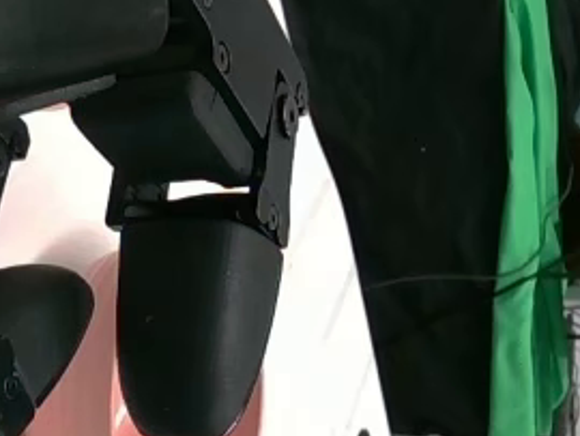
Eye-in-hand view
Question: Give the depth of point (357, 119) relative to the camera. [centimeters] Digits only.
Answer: 92.3

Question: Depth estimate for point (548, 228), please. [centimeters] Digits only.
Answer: 106.9

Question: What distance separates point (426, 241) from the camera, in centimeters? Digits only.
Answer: 98.4

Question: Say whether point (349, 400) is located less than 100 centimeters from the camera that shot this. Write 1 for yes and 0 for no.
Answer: 1

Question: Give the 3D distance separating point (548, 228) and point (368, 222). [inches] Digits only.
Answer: 9.4

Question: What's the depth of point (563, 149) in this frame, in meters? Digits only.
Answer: 1.238

